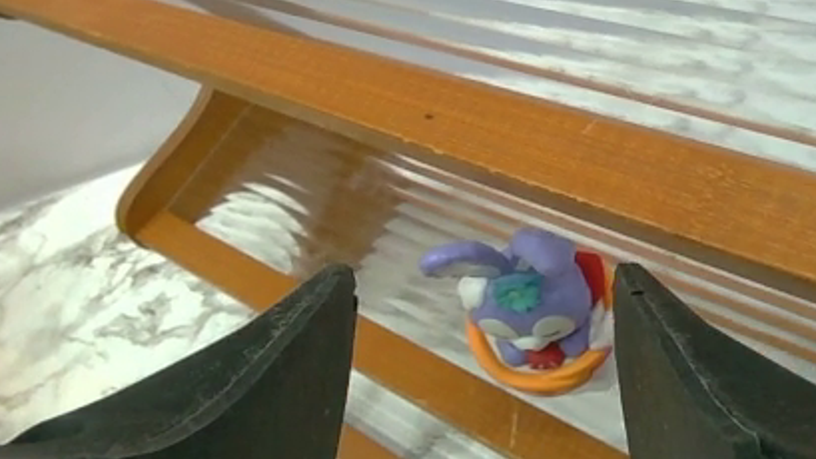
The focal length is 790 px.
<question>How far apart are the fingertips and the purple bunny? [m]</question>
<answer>0.076 metres.</answer>
